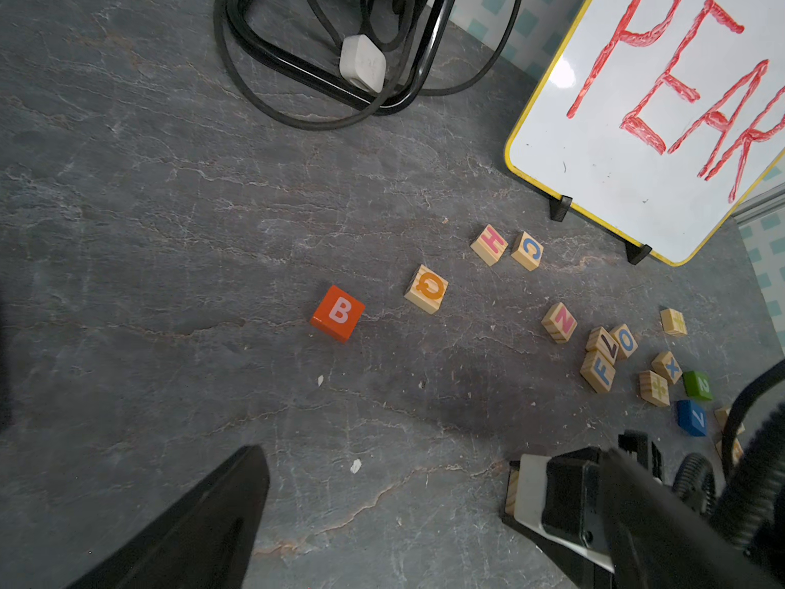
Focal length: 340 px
To wedge a folded napkin into the gap between the green cube at <697, 381> and the block at <337, 313>, which side of the block at <337, 313> should it go against, from the camera's view: left or right?
A: right
B: left
=> A
Assuming identical actual sizes, which would cover fewer pixels: the blue cube at <691, 419> or the block at <337, 313>?
A: the blue cube
B: the block
=> A
If the lens is focused on the block at <337, 313>, should I tell the photographer to turn the focus farther or nearer to sharpen the blue cube at <691, 419>?
A: nearer
B: farther
=> B
To pass between the blue cube at <691, 419> and the block at <337, 313> without going around either, which side of the blue cube at <691, 419> should the fingers skim past, left or right?
A: right
B: left
=> B
Which side should I shove the whiteboard at <694, 71> from, left or right, so it slides out of the frame across the more distant side edge?
A: left
B: right
=> B
For a grab at the centre of this view, which way should the robot correct to get the green cube at <697, 381>, right or left?
A: right
B: left
=> A
